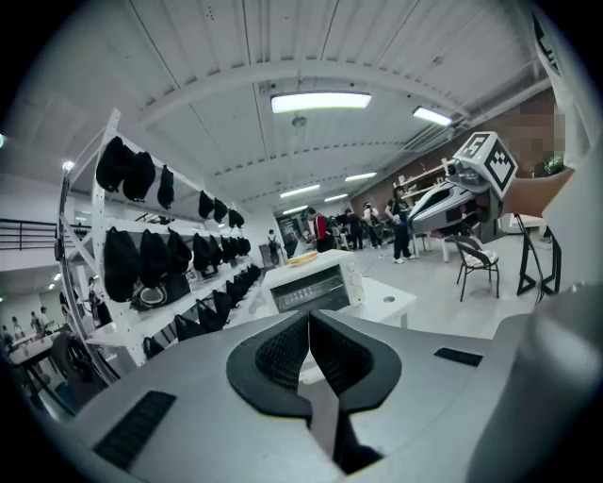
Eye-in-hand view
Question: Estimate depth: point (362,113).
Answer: approx. 1.98 m

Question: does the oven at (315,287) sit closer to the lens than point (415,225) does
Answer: no

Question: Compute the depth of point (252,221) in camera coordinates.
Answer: approx. 5.27 m

